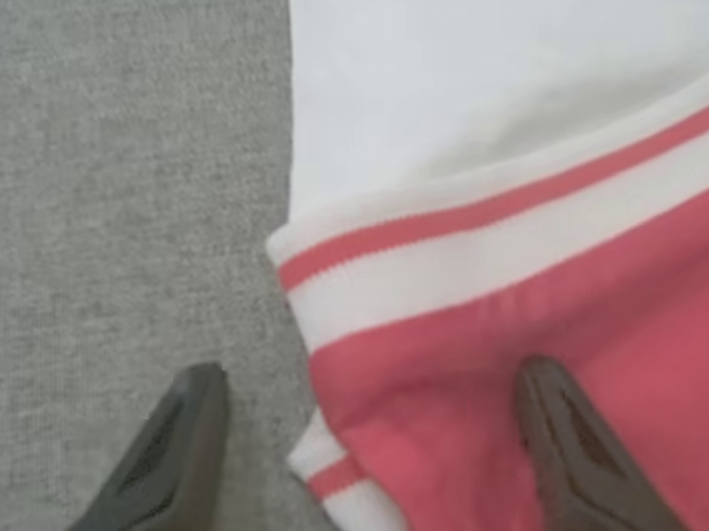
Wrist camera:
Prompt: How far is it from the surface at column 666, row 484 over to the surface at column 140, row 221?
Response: 8.5 cm

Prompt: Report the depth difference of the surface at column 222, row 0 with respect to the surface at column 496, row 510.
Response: 6.1 cm

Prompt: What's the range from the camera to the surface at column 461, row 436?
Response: 9.3 cm

